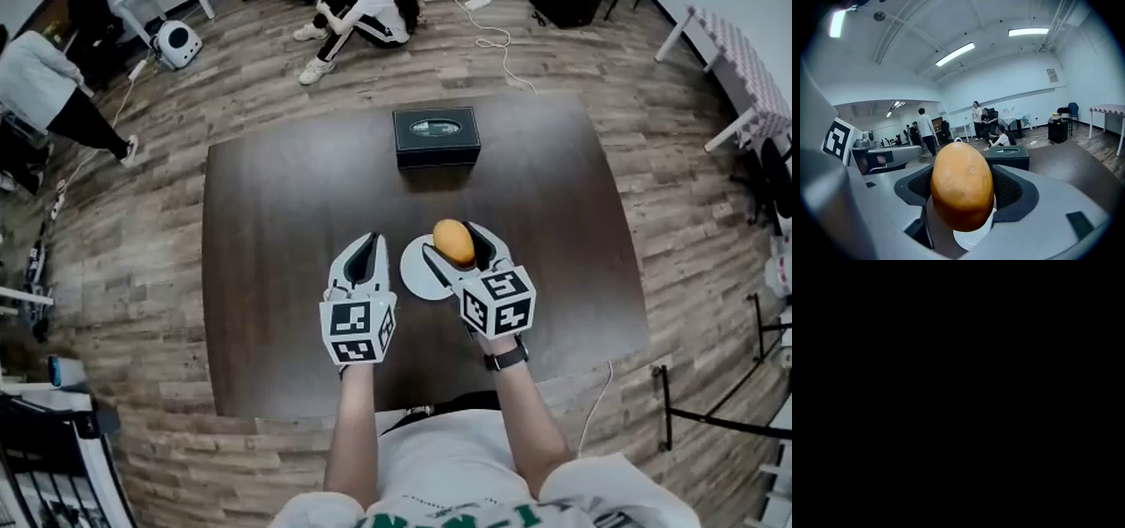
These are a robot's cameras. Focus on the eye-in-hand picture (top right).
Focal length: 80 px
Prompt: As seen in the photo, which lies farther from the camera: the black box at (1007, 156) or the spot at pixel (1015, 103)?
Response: spot at pixel (1015, 103)

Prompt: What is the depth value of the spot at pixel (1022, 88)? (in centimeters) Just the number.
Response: 245.0

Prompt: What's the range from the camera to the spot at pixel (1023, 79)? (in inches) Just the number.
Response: 91.8

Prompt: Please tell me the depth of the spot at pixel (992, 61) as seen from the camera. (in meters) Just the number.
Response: 2.620

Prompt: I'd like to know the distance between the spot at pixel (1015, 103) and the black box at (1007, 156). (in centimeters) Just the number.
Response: 334.0

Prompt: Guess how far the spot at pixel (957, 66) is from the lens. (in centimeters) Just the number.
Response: 296.0

